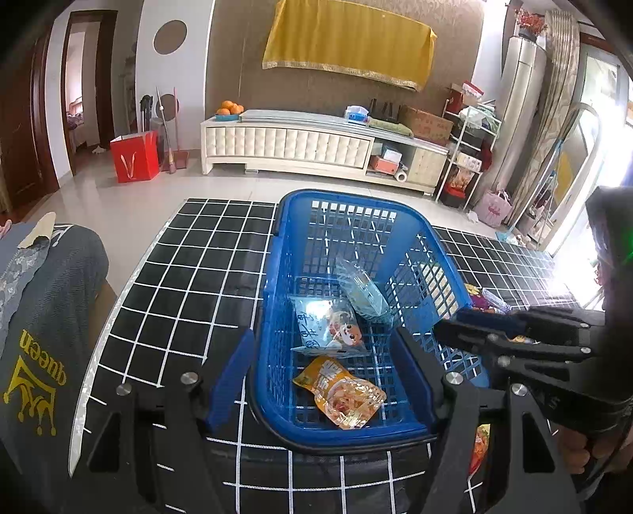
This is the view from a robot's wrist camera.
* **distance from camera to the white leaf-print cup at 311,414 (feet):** No white leaf-print cup in this image
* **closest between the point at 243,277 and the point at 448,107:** point at 243,277
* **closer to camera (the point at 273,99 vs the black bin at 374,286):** Not visible
